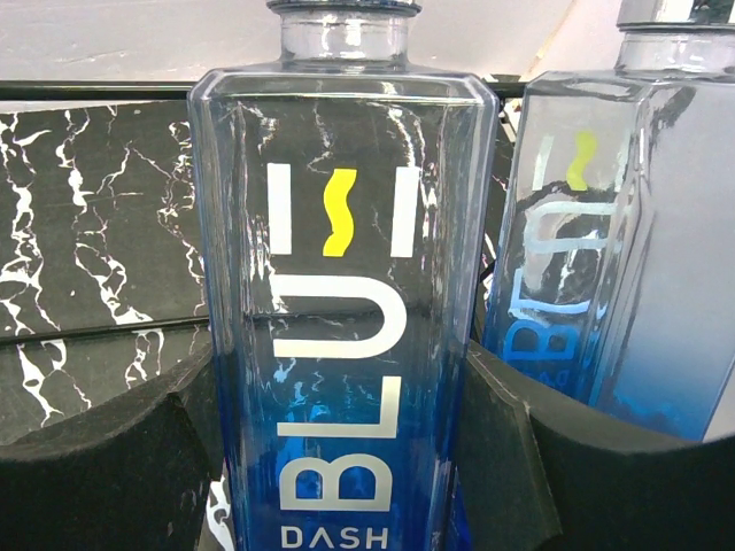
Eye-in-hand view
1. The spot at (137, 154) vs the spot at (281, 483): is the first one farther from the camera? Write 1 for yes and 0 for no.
1
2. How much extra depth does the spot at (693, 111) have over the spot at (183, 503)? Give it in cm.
about 2.9 cm
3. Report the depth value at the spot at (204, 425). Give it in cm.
about 11.0 cm
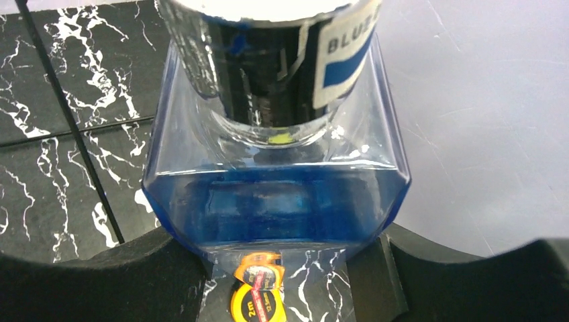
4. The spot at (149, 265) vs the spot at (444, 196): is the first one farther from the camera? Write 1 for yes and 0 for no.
0
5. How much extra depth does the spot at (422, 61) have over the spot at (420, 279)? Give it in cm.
about 21.2 cm
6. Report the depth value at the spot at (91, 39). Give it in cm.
about 38.6 cm
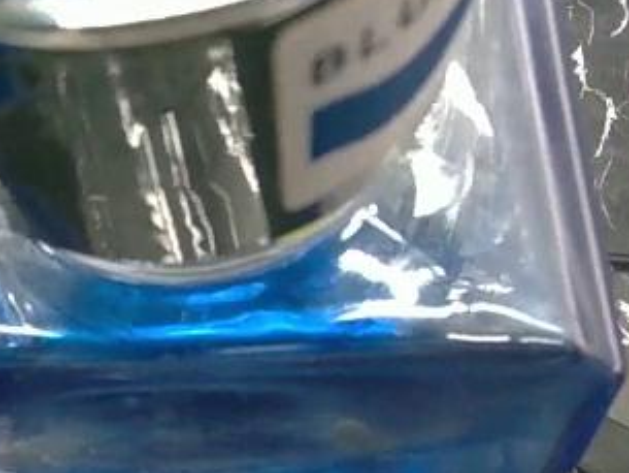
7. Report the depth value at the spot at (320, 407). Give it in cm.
about 6.7 cm
